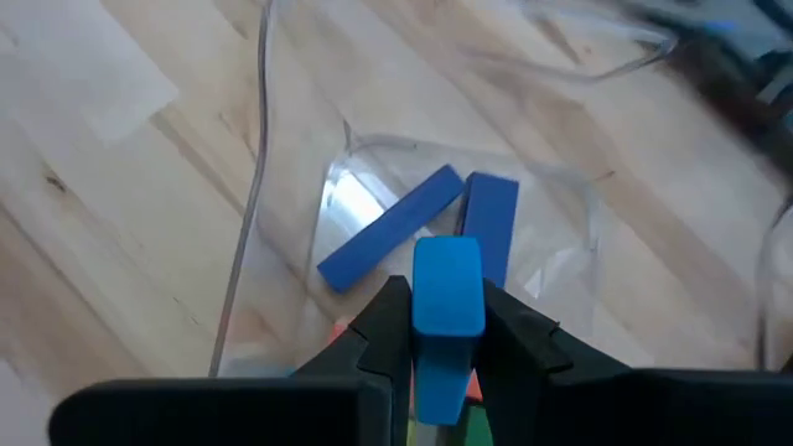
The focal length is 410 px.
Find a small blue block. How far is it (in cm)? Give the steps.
Location: (491, 191)
Edge pixels: (460, 225), (511, 232)
Span in the image = sqrt((511 - 460)**2 + (232 - 225)**2) = 51 px
True span ~ 2.5 cm
Distance from the camera = focal length * true span / span in the image = 410 * 2.5 / 51 = 20.1 cm
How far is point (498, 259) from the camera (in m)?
0.19
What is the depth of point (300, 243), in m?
0.20
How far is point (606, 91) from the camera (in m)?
0.23
